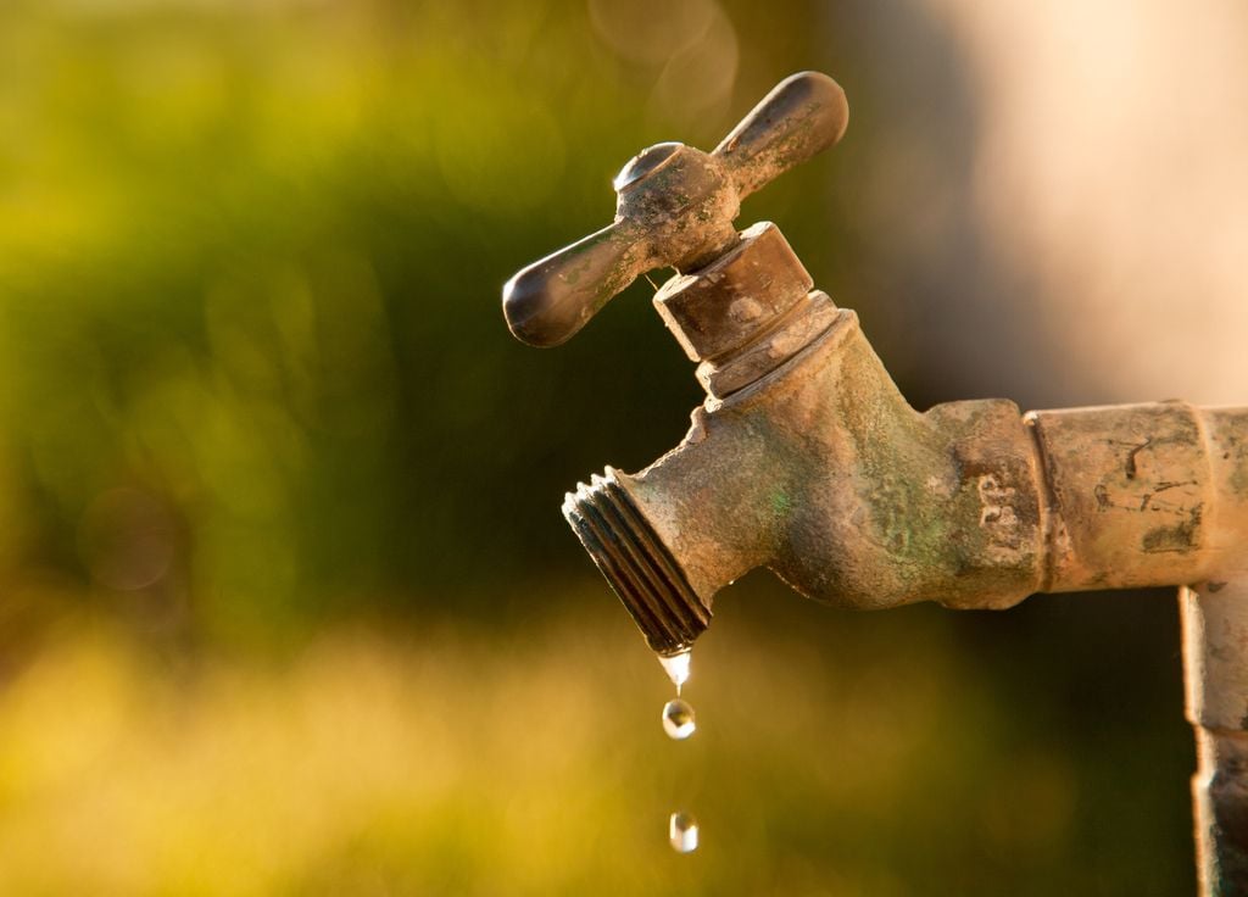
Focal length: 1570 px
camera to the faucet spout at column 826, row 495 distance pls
22.3 cm.

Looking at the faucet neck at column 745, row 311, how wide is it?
2.0 cm.

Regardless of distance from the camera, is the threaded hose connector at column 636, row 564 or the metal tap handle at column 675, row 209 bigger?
The metal tap handle.

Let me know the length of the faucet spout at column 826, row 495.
6.7 cm.

